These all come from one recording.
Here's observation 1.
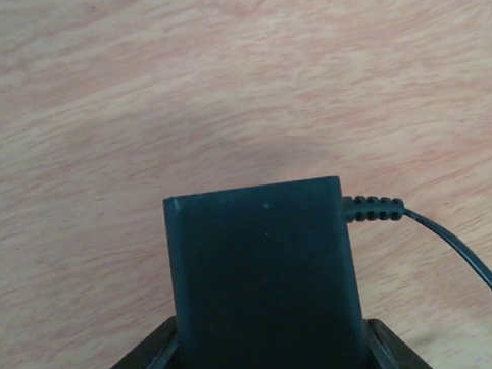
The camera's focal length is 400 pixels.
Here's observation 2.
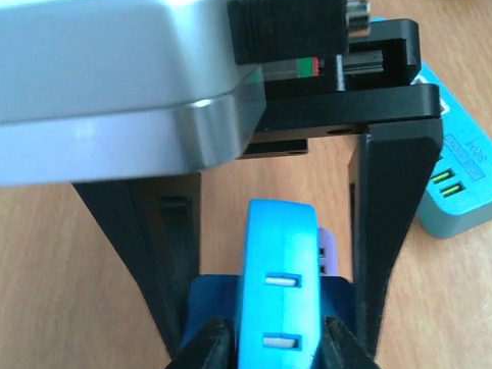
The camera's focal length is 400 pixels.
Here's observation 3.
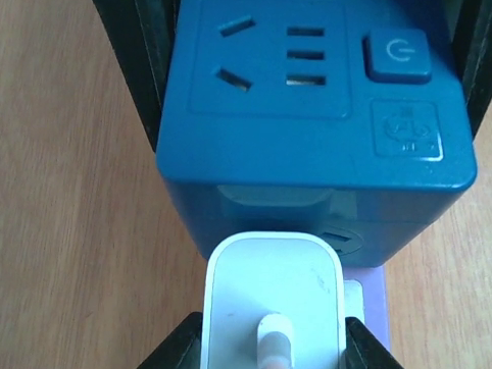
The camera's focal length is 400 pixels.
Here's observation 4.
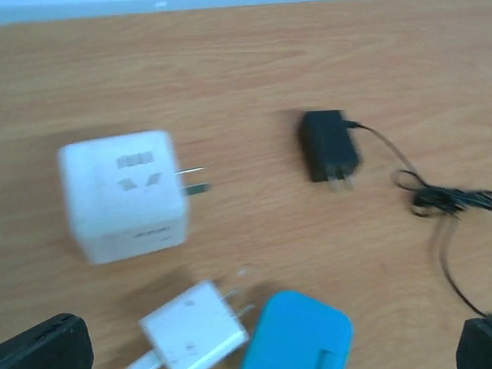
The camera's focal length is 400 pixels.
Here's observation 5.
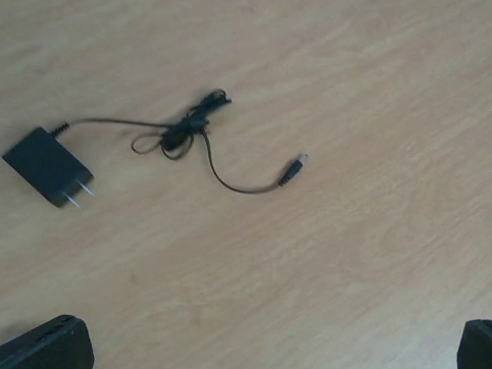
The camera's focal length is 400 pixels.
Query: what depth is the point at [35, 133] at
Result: Estimated at 0.297 m.
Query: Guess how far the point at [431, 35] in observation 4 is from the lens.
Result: Approximately 0.416 m.
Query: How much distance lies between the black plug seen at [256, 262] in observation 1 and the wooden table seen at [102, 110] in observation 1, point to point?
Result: Around 0.073 m, point to point.
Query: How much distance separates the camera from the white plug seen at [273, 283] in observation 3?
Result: That's 0.078 m.
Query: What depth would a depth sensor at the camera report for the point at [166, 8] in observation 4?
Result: Somewhere near 0.377 m.
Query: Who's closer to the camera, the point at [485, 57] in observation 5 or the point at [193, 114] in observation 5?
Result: I'd say the point at [193, 114] in observation 5.
